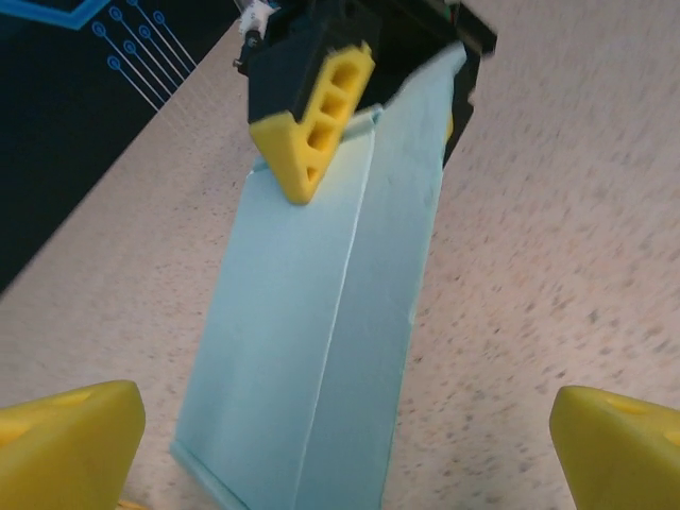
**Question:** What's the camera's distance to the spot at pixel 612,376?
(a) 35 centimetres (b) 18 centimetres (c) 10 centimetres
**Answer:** (b)

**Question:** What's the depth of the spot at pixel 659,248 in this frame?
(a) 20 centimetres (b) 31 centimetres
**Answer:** (a)

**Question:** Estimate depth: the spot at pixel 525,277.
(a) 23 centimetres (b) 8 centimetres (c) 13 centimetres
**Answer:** (a)

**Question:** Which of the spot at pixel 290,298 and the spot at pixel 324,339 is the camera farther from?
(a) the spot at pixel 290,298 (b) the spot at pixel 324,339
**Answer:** (a)

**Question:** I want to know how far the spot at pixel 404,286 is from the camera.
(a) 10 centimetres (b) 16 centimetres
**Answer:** (b)

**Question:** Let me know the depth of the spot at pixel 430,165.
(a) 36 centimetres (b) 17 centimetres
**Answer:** (b)

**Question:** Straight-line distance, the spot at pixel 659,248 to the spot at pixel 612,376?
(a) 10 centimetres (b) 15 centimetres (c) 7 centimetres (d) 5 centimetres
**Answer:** (c)

